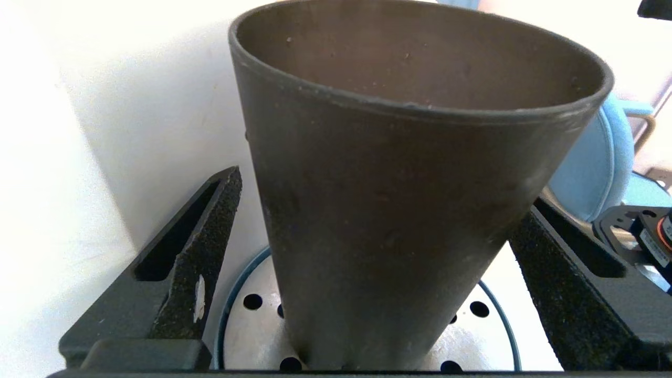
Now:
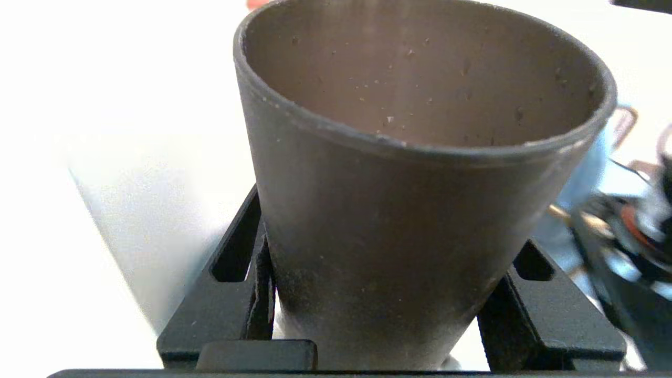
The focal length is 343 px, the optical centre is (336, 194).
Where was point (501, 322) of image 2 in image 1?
on the gripper
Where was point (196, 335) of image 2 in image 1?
on the gripper
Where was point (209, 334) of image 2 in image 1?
on the gripper
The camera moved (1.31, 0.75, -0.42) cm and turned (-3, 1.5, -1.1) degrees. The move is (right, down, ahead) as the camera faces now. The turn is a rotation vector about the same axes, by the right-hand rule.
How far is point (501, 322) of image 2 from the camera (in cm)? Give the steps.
Match in image 1: it moves with the camera, so can't triangulate
Depth ≈ 8.8 cm
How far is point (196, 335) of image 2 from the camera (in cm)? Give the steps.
Match in image 1: it moves with the camera, so can't triangulate
Depth ≈ 7.3 cm
